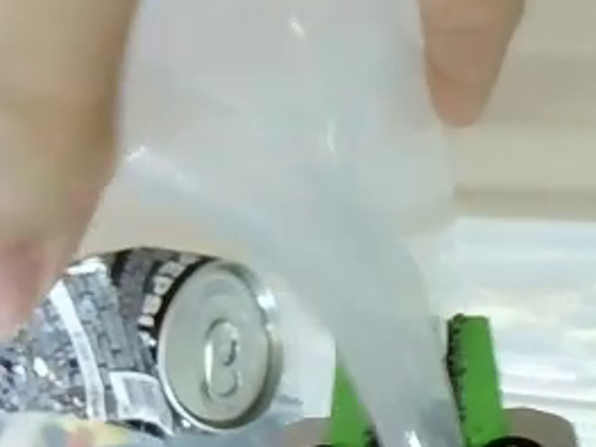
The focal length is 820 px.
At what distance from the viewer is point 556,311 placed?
0.386 m

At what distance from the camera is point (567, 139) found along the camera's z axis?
362 millimetres

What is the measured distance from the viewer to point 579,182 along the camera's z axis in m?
0.378

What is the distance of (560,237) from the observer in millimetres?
400

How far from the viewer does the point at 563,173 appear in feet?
1.237

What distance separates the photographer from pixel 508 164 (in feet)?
1.259

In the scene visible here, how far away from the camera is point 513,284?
15.75 inches

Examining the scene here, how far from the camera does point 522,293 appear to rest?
396 mm

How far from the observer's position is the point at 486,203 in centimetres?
40.7
